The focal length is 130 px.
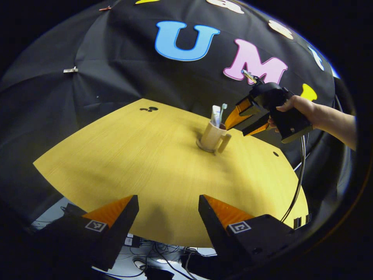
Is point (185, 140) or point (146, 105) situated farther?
point (146, 105)

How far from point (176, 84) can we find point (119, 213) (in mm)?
702

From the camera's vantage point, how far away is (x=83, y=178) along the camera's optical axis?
19.6 centimetres

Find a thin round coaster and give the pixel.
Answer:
(201, 147)

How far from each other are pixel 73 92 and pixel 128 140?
51.0 cm

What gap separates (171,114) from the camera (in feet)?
2.122

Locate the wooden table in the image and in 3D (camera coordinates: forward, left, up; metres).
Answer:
(139,167), at (0.295, 0.119, -0.080)

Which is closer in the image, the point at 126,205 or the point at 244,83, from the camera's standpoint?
the point at 126,205

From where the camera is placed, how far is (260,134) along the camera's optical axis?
0.778 m

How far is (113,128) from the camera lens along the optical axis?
15.08 inches

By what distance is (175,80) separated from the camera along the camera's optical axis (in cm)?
61.7

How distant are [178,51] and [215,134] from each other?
0.504 meters

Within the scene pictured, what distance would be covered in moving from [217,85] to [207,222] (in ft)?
2.264

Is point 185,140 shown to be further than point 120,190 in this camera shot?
Yes

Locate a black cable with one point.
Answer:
[301,176]

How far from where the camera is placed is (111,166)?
26.1 cm

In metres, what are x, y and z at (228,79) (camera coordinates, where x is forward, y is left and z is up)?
(0.579, -0.242, 0.368)

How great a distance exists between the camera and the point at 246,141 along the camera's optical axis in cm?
69.8

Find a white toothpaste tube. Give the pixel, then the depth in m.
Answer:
(216,116), 0.416 m

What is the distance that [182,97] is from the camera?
2.270 feet

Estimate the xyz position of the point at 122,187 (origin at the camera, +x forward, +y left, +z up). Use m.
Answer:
(0.228, 0.137, -0.117)
